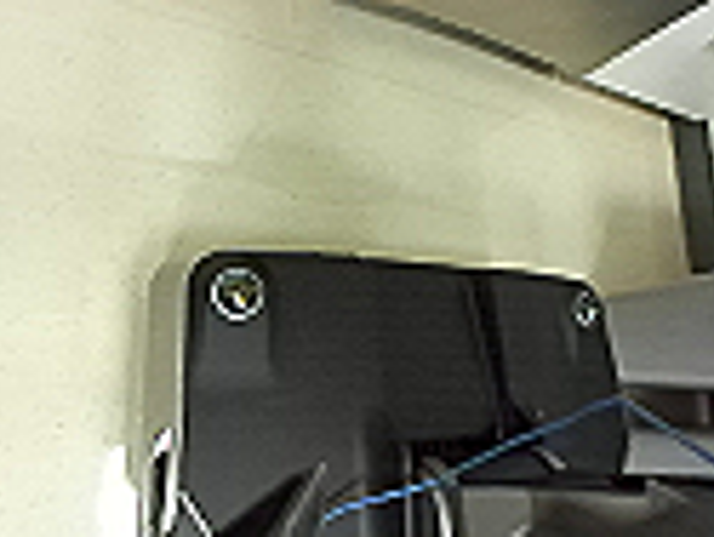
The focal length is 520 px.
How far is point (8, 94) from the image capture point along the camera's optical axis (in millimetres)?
786

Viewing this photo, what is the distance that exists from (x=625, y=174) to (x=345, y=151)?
0.862m

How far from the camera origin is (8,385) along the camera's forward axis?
0.724 m

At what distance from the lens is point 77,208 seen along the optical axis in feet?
2.595

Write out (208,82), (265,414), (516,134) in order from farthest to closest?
(516,134) → (208,82) → (265,414)

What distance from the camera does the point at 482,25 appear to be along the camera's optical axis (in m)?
1.034

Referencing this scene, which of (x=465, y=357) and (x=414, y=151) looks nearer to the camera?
(x=465, y=357)

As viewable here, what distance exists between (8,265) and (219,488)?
469mm

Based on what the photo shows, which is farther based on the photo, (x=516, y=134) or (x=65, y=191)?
(x=516, y=134)

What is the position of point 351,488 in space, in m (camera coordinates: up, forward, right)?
(-0.234, 0.553, -0.005)

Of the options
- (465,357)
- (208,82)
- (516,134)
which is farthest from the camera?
(516,134)

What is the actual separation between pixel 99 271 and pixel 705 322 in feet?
3.385

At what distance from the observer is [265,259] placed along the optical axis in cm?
59.6

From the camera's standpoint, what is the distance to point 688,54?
1099 mm

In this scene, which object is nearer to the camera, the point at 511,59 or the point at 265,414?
the point at 265,414

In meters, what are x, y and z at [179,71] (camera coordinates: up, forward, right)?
(0.330, 0.891, -0.294)

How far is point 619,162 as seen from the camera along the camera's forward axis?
1.391 metres

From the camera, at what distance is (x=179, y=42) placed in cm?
90.0

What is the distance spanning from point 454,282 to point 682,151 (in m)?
1.138

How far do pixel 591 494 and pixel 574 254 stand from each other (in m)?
0.952

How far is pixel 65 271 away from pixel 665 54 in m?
1.242

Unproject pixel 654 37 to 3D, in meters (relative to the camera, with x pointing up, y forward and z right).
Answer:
(0.486, 1.045, 0.623)

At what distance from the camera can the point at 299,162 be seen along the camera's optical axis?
95.7 centimetres
